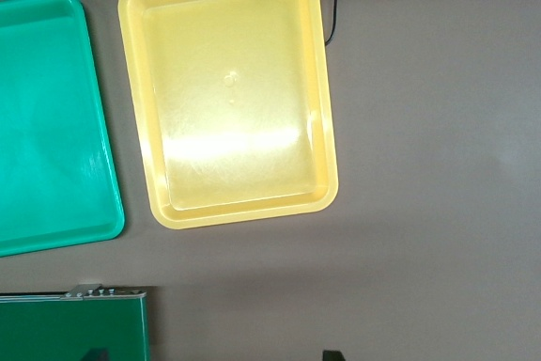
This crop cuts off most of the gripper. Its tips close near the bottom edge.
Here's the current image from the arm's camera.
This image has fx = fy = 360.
From the fingertips, how far forward (along the gripper axis) is the yellow tray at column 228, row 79? Give it in centimeters. Tell me briefly.
37.4 centimetres along the approach axis.

